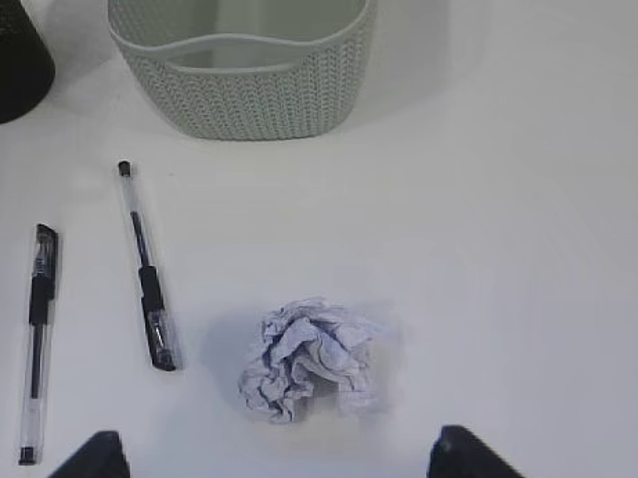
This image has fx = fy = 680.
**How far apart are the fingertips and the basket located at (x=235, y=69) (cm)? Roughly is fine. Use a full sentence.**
The distance from the fingertips to the basket located at (x=235, y=69) is 29 cm.

